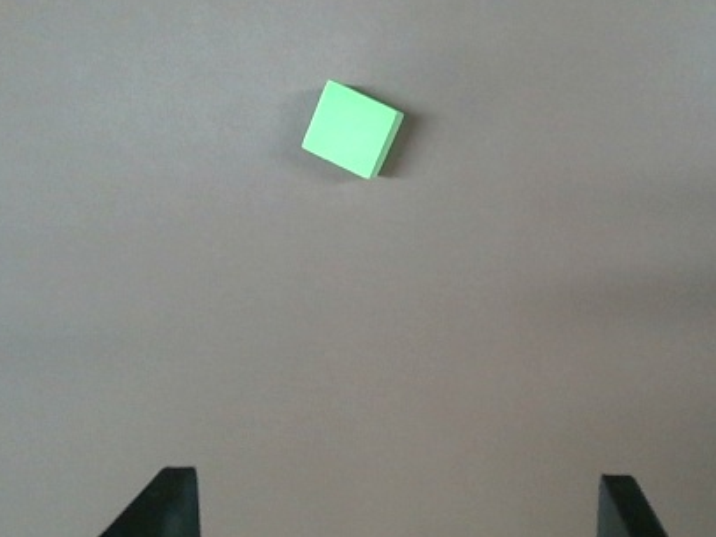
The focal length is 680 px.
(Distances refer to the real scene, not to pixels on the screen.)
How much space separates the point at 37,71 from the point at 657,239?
574mm

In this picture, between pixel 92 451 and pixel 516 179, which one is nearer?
pixel 516 179

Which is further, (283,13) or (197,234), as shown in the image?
(197,234)

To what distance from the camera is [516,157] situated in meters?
0.583

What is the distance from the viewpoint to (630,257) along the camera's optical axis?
58.2 cm

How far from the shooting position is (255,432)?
26.74 inches

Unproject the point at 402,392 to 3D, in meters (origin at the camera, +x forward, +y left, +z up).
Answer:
(0.645, -0.043, -0.116)

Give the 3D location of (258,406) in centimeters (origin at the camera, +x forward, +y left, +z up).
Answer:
(67.3, 9.3, -13.2)

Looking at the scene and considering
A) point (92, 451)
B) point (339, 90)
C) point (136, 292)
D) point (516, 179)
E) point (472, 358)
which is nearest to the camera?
point (339, 90)

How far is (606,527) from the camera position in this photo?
13.9cm

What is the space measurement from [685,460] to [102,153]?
0.611m

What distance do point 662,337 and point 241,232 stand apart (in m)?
0.397

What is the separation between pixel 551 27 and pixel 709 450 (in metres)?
0.414

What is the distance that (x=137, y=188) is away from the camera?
0.648m

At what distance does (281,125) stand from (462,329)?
0.805 feet

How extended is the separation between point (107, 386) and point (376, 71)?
0.399 m

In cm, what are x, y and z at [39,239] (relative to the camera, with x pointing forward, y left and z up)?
(67.5, 29.6, 2.8)

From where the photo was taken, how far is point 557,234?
1.936ft

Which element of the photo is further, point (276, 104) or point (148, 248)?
point (148, 248)

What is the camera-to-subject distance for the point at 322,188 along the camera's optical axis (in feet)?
2.030

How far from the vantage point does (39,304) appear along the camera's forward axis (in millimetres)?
690

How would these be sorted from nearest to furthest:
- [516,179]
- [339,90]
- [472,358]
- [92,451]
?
[339,90] < [516,179] < [472,358] < [92,451]

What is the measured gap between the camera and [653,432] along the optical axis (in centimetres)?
61.1
